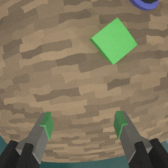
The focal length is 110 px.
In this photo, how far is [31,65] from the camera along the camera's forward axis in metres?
0.24

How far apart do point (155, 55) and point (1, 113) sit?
1.767ft

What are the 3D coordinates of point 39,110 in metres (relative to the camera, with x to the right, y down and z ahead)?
(-0.133, 0.079, 0.288)

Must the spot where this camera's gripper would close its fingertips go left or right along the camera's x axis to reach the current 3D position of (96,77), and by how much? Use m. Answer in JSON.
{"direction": "right", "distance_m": 0.031}

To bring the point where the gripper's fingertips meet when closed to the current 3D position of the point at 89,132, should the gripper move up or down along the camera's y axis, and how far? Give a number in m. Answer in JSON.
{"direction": "down", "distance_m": 0.119}

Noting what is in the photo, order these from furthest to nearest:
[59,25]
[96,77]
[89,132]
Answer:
[89,132] > [96,77] > [59,25]

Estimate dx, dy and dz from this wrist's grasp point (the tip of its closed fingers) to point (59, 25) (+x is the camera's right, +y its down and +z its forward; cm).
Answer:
(-5.4, -16.8, 9.9)

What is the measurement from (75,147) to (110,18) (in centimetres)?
42.7

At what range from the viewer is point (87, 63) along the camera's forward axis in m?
0.24

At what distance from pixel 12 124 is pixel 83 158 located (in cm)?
32.4

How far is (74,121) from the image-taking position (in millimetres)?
301

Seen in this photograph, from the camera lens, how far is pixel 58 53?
23.1 centimetres

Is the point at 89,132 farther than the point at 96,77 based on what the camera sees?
Yes

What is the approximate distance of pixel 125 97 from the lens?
0.27 metres

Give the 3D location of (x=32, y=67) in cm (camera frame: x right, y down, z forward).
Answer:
(-13.0, -4.0, 24.2)

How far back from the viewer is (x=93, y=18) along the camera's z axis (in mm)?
202

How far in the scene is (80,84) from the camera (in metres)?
0.26

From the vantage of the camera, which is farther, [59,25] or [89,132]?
[89,132]

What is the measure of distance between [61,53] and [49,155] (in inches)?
16.80

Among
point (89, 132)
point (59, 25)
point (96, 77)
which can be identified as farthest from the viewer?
point (89, 132)

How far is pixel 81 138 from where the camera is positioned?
331mm

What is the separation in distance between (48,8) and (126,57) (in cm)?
21.7

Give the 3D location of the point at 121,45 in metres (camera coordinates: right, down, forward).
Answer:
(0.066, -0.067, 0.167)

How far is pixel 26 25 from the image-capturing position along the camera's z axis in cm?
20.3

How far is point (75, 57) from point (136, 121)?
0.906 ft
